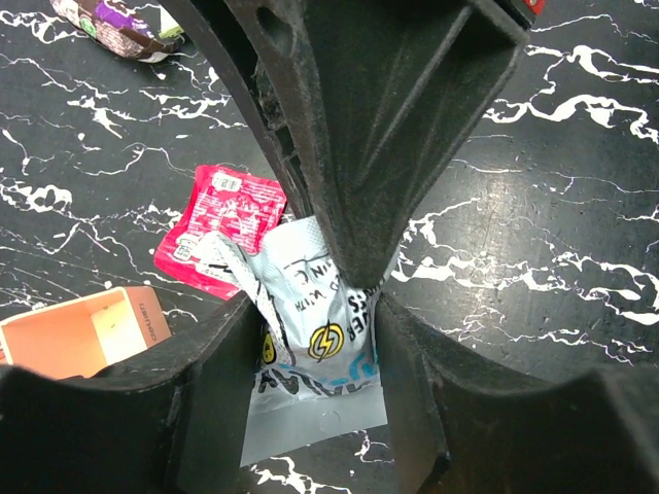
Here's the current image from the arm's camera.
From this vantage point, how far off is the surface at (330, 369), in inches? 4.9 in
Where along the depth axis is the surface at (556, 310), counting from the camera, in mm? 304 mm
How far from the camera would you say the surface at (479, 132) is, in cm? 32.0 cm
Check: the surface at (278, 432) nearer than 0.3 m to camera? yep
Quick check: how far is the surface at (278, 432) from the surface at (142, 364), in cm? 7.8 cm
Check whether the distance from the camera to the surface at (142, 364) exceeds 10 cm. nope
